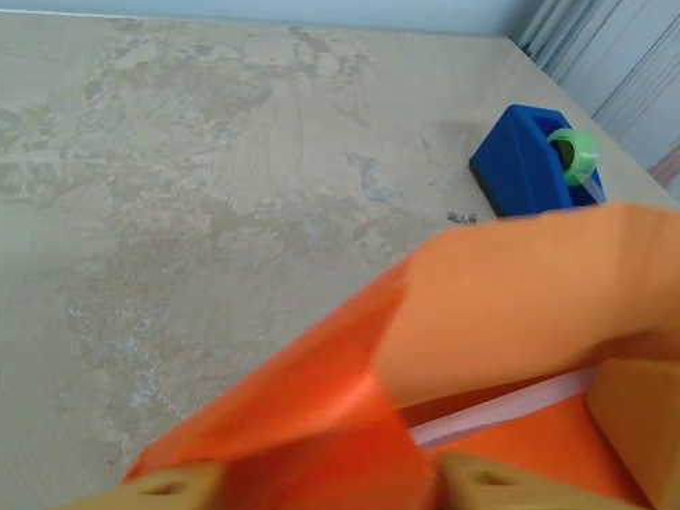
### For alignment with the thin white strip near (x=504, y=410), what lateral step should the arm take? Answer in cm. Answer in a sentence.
Lining my fingers up with the thin white strip near (x=504, y=410) takes a sideways move of 4.6 cm to the right.

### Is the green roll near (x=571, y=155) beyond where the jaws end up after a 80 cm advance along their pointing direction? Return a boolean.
false

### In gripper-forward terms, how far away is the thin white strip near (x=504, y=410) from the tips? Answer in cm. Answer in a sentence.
The approach-axis offset between the TCP and the thin white strip near (x=504, y=410) is 4.0 cm.

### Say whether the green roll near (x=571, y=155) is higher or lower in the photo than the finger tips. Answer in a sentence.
The green roll near (x=571, y=155) is higher in the photo.

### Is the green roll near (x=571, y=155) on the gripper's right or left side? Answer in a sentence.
To line up with the green roll near (x=571, y=155), the gripper must shift right.

